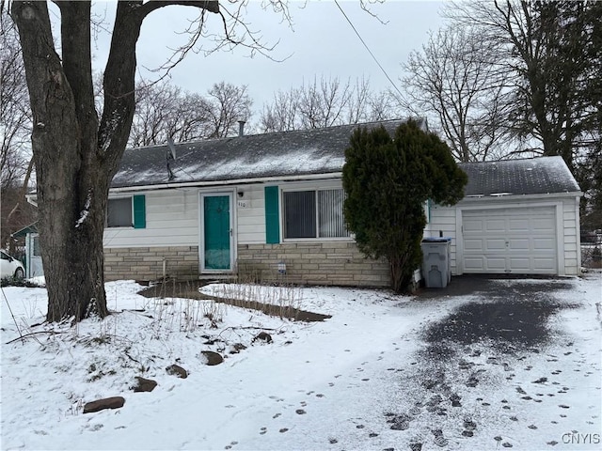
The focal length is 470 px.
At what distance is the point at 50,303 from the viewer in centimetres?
487

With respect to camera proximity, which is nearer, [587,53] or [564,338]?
[564,338]

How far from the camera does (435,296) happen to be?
910 cm

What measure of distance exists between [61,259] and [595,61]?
1949cm

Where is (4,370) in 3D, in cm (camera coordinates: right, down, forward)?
(-254, 125, 400)

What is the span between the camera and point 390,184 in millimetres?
8602

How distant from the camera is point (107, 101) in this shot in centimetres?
536

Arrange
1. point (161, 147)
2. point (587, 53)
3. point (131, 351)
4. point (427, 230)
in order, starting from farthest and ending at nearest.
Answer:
point (587, 53) → point (161, 147) → point (427, 230) → point (131, 351)

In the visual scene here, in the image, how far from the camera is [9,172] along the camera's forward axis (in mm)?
29344

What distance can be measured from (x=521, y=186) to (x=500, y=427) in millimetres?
10908

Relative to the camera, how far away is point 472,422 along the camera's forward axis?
3.35m

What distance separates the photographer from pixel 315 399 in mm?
3938

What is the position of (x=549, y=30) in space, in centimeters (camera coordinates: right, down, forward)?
(982, -771, 1841)

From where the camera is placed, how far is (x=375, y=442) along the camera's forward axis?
311 cm

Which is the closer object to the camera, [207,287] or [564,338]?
[564,338]

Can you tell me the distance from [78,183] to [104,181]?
32 centimetres

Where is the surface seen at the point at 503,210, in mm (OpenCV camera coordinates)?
(5551, -399, 12766)

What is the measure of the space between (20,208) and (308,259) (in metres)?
25.5

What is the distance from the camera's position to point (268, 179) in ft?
33.9

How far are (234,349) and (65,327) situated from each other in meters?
1.77

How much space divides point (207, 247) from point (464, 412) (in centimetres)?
872

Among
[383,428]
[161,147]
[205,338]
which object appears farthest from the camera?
[161,147]

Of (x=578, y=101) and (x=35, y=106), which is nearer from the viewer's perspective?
(x=35, y=106)
